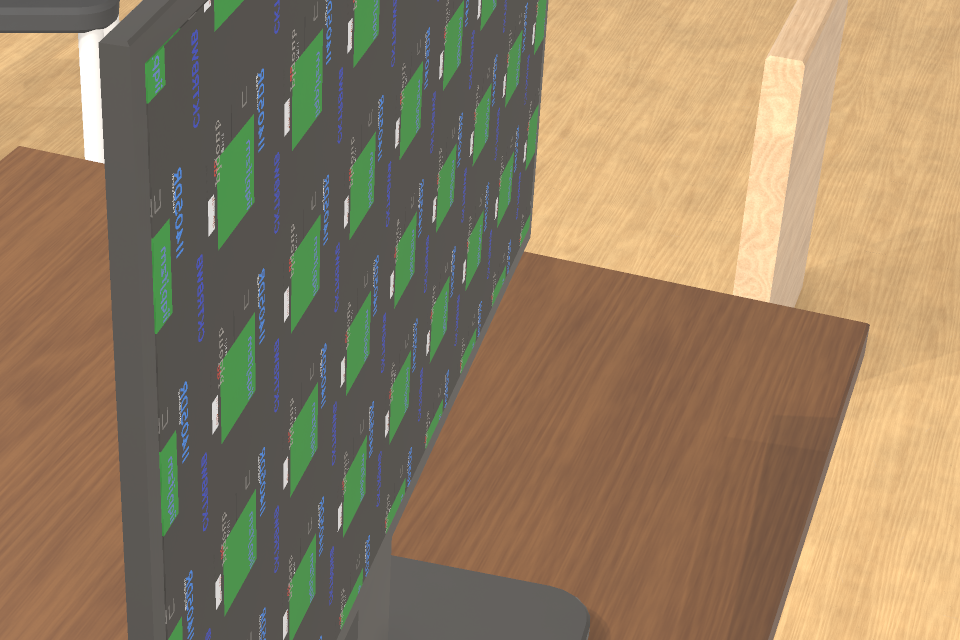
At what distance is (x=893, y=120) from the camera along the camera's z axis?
3.111 metres

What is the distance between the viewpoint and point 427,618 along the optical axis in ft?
3.285

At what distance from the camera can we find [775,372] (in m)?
1.237

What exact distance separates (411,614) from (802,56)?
1.288 metres

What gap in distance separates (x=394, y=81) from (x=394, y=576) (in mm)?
361

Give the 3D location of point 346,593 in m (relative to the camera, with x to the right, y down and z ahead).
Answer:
(-0.055, 0.112, 0.811)

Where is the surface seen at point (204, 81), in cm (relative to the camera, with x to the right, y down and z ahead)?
(-7.4, -6.4, 53.3)

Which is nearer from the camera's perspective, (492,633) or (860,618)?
(492,633)

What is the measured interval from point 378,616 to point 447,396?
11.0 centimetres

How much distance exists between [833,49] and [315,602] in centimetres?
175.0

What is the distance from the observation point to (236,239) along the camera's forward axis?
58.5cm

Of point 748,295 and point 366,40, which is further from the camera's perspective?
point 748,295

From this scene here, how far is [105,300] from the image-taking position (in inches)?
49.89

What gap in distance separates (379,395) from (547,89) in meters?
2.369

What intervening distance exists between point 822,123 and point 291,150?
188.9 cm

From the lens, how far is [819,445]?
1.170 m

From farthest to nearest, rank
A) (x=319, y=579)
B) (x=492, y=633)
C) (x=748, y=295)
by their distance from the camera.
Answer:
(x=748, y=295), (x=492, y=633), (x=319, y=579)

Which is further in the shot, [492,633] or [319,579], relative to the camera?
[492,633]

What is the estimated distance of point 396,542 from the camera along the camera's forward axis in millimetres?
1069

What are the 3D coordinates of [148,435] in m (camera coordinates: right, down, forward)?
(-0.090, 0.031, 0.538)

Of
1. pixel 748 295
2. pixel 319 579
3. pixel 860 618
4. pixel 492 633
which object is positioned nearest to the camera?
pixel 319 579

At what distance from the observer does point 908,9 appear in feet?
11.524

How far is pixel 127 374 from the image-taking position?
527 mm
